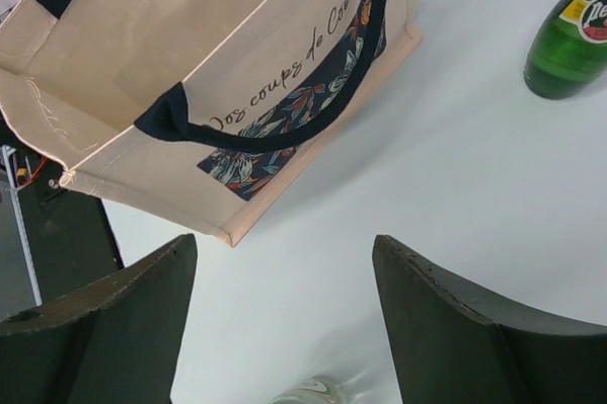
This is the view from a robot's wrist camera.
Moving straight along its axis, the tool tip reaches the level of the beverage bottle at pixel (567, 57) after 0.234 m.
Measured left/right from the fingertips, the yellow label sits 0.233 m to the right.
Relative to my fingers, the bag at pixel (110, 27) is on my left.
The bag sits 0.345 m from the camera.
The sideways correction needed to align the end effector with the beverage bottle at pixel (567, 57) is 0.250 m to the right.
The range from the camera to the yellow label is 0.314 m.
